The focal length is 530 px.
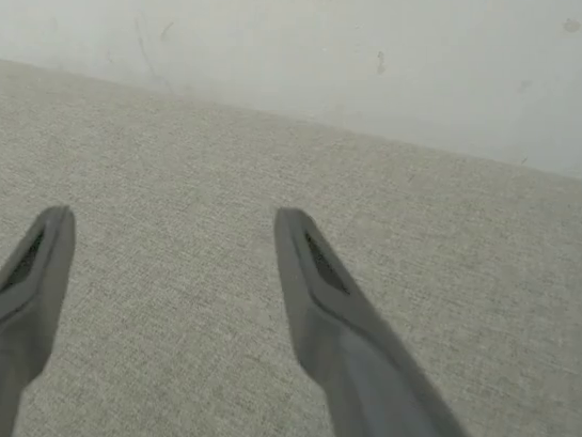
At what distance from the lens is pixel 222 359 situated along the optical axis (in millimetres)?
197

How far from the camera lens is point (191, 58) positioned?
53.5cm

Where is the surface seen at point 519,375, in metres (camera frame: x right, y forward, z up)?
(0.075, 0.204, -0.052)

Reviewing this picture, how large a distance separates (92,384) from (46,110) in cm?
25.4

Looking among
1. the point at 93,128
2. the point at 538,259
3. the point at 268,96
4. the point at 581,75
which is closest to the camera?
the point at 538,259

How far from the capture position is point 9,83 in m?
0.420

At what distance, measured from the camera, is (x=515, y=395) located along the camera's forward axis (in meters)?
0.198

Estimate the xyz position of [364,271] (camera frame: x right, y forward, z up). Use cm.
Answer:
(3.0, 23.9, -2.2)

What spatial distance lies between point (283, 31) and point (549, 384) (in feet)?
1.182

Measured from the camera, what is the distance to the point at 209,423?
0.178 meters

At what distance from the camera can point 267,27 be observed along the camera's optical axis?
47.4cm

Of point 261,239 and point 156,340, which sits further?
point 261,239

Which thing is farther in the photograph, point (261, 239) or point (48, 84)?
point (48, 84)

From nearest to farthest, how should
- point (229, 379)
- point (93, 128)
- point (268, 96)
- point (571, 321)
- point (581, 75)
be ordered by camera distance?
point (229, 379) < point (571, 321) < point (93, 128) < point (581, 75) < point (268, 96)

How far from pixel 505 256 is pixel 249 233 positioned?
0.365ft

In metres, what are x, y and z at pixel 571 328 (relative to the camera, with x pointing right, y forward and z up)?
(0.101, 0.224, -0.040)

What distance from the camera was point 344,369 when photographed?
0.080 metres

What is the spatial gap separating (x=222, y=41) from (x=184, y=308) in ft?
1.178

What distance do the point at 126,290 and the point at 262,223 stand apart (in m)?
0.075

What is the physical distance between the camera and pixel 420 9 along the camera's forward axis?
41.1cm

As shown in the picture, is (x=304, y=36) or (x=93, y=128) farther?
(x=304, y=36)

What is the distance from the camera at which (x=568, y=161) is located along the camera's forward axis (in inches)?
17.31

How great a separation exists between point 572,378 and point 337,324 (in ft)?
0.502
